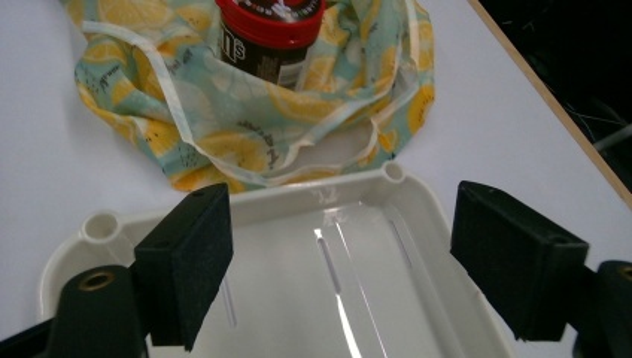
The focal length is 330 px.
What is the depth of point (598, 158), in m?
0.347
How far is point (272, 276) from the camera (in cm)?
19.2
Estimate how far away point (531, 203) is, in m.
0.285
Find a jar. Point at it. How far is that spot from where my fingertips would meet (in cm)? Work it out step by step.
Where the fingertips would meet: at (341, 197), depth ≈ 11.2 cm
Jar: at (270, 36), depth ≈ 18.8 cm
Forward = object depth − fingertip depth = 18.8 − 11.2 = 7.6 cm
Right of the fingertips ≈ -3.5 cm
Down from the fingertips ≈ -8.9 cm
Distance = √(forward² + right² + down²) = √(7.6² + (-3.5)² + (-8.9)²) = 12.2 cm
